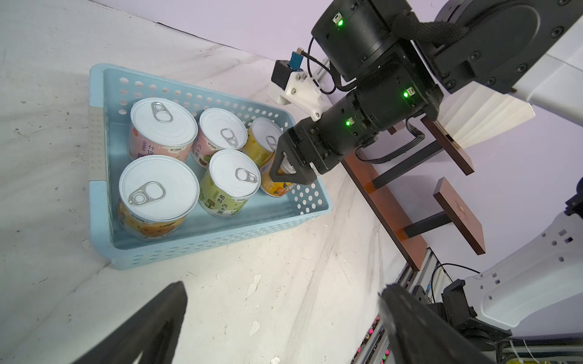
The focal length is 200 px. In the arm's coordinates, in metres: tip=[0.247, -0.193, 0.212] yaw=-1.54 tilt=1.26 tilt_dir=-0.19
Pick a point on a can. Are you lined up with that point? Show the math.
Can: at (158, 182)
Spot straight below the gripper: (183, 338)
Error right in the picture ≈ -0.078 m
Error up in the picture ≈ 0.118 m
Picture right, in the arm's axes = (cos(yaw), sin(yaw)) = (cos(-1.54), sin(-1.54)) = (0.031, -1.000)
Picture up, in the arm's axes = (-sin(yaw), cos(yaw)) = (1.000, 0.031)
Move = error right * picture right + error up * picture up = -0.078 * (0.031, -1.000) + 0.118 * (1.000, 0.031) = (0.116, 0.082) m
Target = tip + move = (0.247, -0.193) + (0.116, 0.082) = (0.363, -0.111) m
Distance to move = sqrt(0.116^2 + 0.082^2) = 0.142 m
Lined up (within 0.02 m)? 0.142 >= 0.02, so no
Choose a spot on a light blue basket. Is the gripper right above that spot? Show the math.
Light blue basket: at (118, 85)
Spot straight below the gripper: (183, 338)
Error right in the picture ≈ -0.162 m
Error up in the picture ≈ 0.219 m
Picture right, in the arm's axes = (cos(yaw), sin(yaw)) = (cos(-1.54), sin(-1.54)) = (0.031, -1.000)
Picture up, in the arm's axes = (-sin(yaw), cos(yaw)) = (1.000, 0.031)
Move = error right * picture right + error up * picture up = -0.162 * (0.031, -1.000) + 0.219 * (1.000, 0.031) = (0.214, 0.169) m
Target = tip + move = (0.247, -0.193) + (0.214, 0.169) = (0.461, -0.024) m
Distance to move = sqrt(0.214^2 + 0.169^2) = 0.273 m
Lined up (within 0.02 m)? 0.273 >= 0.02, so no
